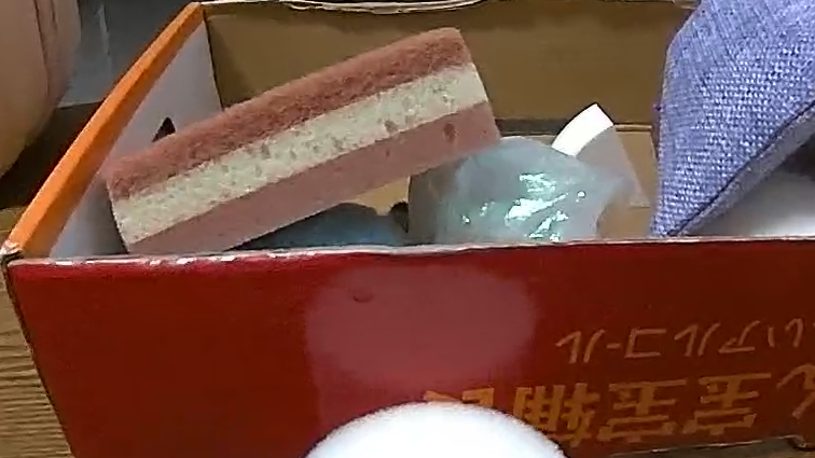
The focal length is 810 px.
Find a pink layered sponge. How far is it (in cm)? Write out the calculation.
Location: (303, 144)
Endpoints: (117, 220), (480, 79)
Size in the image = √((480 − 117)² + (220 − 79)²) = 389 px
True size ≈ 9.6 cm
Distance = focal length × true size ÷ size in the image = 810 × 9.6 ÷ 389 = 20.0 cm
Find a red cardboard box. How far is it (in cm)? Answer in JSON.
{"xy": [551, 349], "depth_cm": 17.0}
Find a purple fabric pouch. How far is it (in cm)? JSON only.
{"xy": [767, 80], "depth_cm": 19.4}
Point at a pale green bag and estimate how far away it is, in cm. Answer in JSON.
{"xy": [507, 197], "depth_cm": 21.5}
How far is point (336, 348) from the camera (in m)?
0.165
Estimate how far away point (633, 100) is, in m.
0.370
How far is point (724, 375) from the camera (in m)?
0.179
